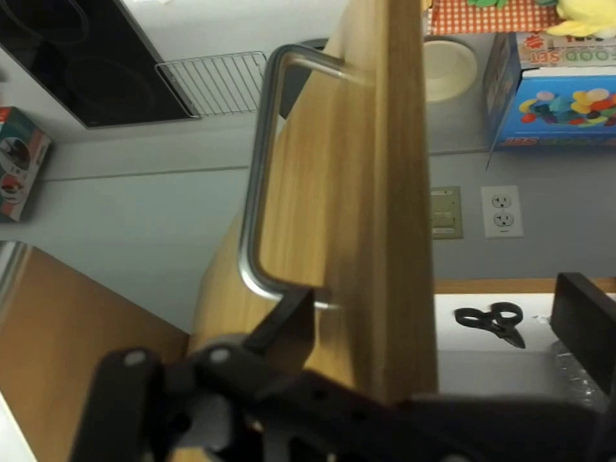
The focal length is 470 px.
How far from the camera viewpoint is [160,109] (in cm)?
107.4

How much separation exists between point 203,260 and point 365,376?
94.1 cm

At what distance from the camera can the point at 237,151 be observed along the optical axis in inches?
43.45

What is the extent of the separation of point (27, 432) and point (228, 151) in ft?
2.772

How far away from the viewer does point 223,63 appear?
939 millimetres

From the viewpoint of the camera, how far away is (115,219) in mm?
1134

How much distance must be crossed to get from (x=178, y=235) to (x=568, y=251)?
79.7 cm

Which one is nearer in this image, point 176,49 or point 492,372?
point 492,372

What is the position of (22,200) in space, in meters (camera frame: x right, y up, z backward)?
(-0.687, 0.073, -1.173)

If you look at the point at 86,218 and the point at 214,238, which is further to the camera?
the point at 86,218

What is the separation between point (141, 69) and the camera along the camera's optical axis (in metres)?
0.969

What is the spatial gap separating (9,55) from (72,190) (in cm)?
33.5

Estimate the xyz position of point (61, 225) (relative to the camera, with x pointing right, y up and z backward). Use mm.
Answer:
(-592, 13, -1167)

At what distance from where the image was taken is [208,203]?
1082 mm

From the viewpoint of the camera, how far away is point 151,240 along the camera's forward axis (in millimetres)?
1085

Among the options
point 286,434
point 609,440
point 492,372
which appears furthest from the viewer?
point 492,372

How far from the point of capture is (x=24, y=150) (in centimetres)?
117.3

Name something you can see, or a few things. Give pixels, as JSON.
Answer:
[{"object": "wooden cabinet door", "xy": [408, 212]}]
